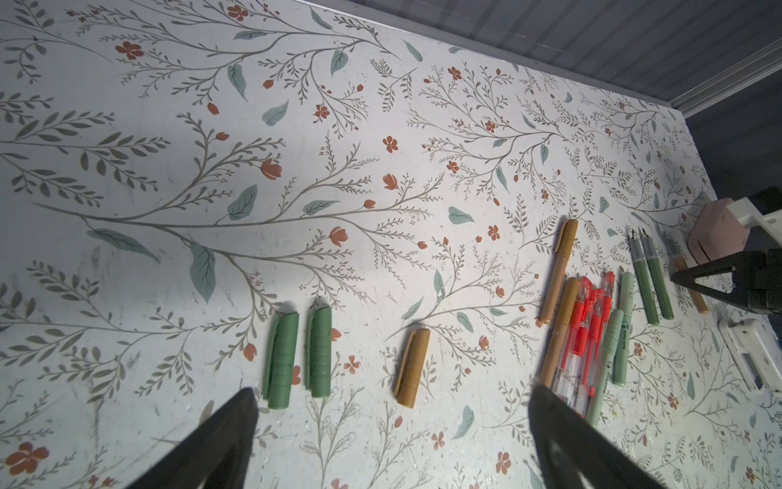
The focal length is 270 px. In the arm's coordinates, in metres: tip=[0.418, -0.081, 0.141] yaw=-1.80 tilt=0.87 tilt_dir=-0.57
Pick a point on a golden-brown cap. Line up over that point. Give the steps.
Golden-brown cap: pixel (413, 367)
Spot straight below the gripper: (331, 372)
Error right in the picture: about 0.064 m
Error up in the picture: about 0.002 m
Picture right, in the arm's axes = (cos(yaw), sin(yaw)) = (cos(-1.80), sin(-1.80)) = (-0.227, -0.974)
Picture up, in the arm's axes = (-sin(yaw), cos(yaw)) = (0.974, -0.227)
Move = error right * picture right + error up * picture up = 0.064 * (-0.227, -0.974) + 0.002 * (0.974, -0.227) = (-0.013, -0.063) m
New position = tip + move = (0.418, -0.081) + (-0.013, -0.063) = (0.405, -0.144) m
Distance to move = sqrt((-0.013)^2 + (-0.063)^2) = 0.064 m
Lined up already (within 0.02 m)? 0.064 >= 0.02, so no
